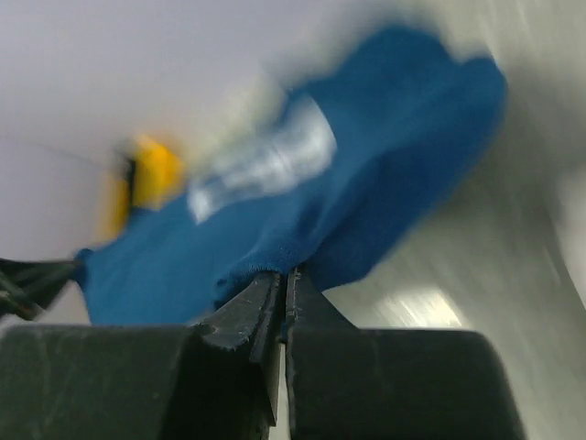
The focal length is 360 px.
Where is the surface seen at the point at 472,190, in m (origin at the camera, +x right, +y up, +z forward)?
(0.176, 0.029, 0.366)

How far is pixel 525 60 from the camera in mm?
364

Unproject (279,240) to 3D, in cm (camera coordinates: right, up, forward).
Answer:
(-0.8, -0.9, 13.9)

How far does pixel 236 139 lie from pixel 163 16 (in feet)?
0.853

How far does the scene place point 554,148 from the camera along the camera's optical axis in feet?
1.063

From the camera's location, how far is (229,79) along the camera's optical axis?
0.652 m

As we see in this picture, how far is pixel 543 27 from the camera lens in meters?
0.361

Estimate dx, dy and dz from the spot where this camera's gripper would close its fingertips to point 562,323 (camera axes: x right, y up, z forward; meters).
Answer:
(0.216, -0.066, 0.137)

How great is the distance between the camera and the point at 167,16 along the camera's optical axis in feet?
1.751

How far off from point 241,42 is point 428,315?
49.4 centimetres

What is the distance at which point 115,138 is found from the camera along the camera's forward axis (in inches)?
32.53

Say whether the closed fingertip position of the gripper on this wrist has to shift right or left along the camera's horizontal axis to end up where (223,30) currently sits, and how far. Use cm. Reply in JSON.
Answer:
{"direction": "left", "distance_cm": 11.5}

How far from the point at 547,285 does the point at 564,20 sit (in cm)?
25.9

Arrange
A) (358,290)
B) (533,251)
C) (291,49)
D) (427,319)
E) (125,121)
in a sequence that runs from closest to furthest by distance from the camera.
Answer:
(533,251) → (427,319) → (358,290) → (291,49) → (125,121)

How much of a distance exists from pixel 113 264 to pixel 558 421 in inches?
19.70

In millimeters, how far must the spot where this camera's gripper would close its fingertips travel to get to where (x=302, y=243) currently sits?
12

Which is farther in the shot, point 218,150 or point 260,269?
point 218,150

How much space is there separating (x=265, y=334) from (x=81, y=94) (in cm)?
79.0

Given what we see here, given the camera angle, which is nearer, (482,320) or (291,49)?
(482,320)

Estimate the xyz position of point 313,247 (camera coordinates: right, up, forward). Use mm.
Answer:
(5, -12, 148)

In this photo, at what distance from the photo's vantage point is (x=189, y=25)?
1.800ft

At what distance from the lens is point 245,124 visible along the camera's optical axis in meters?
0.731

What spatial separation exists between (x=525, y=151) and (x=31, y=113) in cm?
88.8

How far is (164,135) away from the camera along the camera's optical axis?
81.1cm

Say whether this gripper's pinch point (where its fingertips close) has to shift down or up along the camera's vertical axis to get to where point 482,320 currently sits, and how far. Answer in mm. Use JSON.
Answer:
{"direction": "down", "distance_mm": 75}

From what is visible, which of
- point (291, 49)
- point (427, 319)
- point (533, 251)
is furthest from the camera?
point (291, 49)
